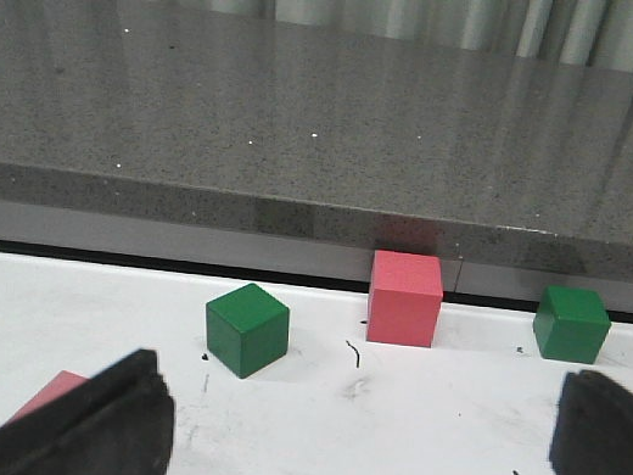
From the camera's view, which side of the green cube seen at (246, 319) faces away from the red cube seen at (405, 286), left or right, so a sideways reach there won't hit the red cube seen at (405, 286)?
left
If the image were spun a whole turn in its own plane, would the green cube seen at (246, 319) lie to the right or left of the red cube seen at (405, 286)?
left
